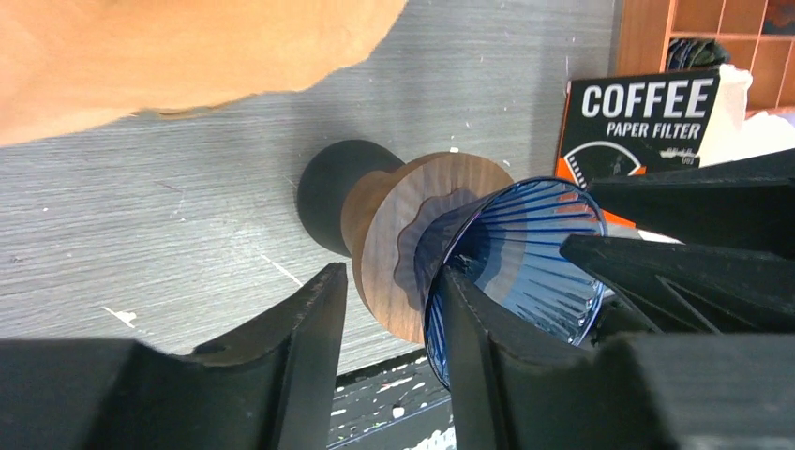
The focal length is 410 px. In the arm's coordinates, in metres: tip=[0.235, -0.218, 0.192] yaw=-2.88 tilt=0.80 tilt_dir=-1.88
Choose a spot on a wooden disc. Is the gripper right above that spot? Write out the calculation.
Wooden disc: at (387, 197)
Spot straight below the gripper: (351, 251)
Offset right in the image ≈ 0.015 m
Offset up in the image ≈ 0.024 m
Image right, in the arm's axes = (cos(yaw), sin(yaw)) = (cos(-2.88), sin(-2.88)) = (-0.966, -0.259)
Image up, in the arm's axes = (-sin(yaw), cos(yaw)) = (0.259, -0.966)
Move = offset right · image right + offset up · image up = 0.015 · (-0.966, -0.259) + 0.024 · (0.259, -0.966) = (-0.008, -0.027) m
Goal = tip + move = (0.235, -0.218) + (-0.008, -0.027) = (0.227, -0.245) m
Length of the move = √((-0.008)² + (-0.027)²) = 0.028 m
Lined up (within 0.02 m)? 0.028 ≥ 0.02, so no
